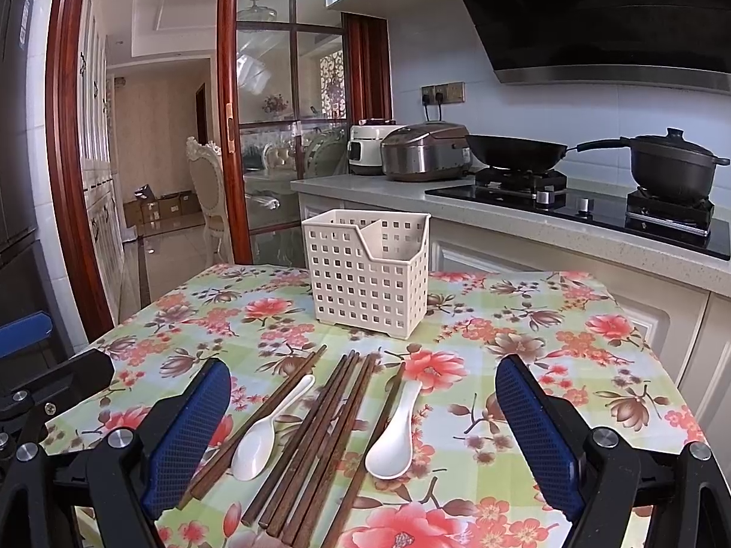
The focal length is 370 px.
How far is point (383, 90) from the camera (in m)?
1.761
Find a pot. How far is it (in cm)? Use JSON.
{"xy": [672, 167], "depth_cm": 55.0}
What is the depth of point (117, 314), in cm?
203.5
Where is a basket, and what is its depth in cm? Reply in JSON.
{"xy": [366, 259], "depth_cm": 44.9}
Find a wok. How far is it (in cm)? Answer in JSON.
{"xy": [512, 154], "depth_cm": 88.9}
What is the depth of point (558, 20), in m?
0.800
